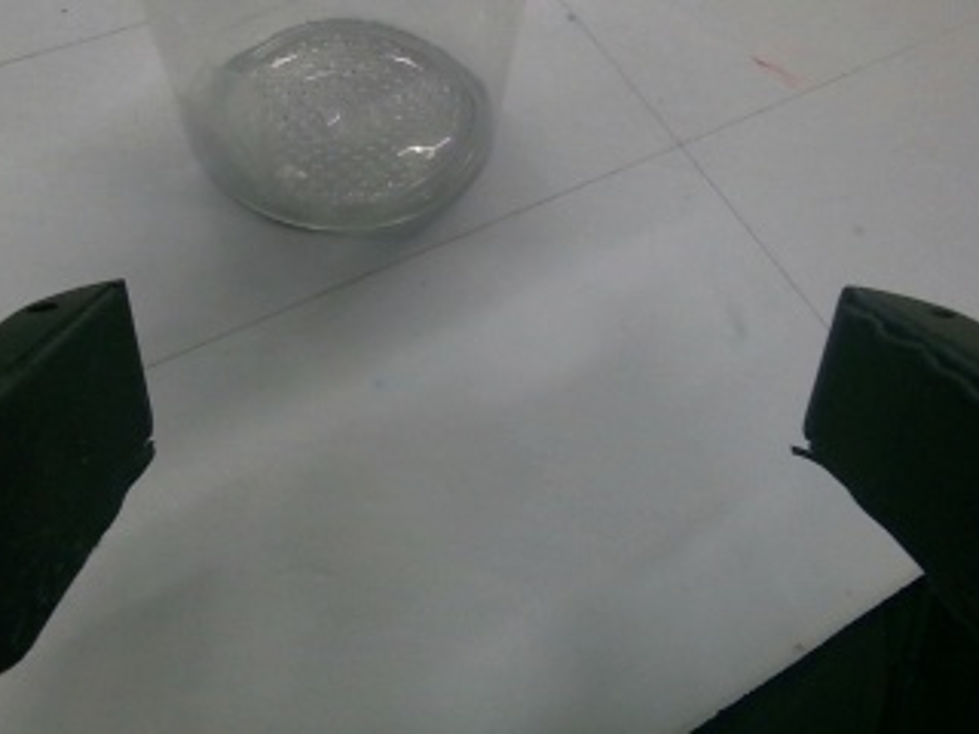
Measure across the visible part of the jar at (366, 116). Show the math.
Real size: about 7.5 cm
Edges: (185, 116), (494, 116)
Size in the image = 494 - 185 = 309 px
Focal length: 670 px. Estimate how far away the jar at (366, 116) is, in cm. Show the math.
Distance from the camera = focal length * real size / size in the image = 670 * 7.5 / 309 = 16.3 cm
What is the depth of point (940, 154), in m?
0.174
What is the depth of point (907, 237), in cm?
16.3
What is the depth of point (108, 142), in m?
0.153
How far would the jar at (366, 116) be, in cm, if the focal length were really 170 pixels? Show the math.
Distance from the camera = focal length * real size / size in the image = 170 * 7.5 / 309 = 4.1 cm
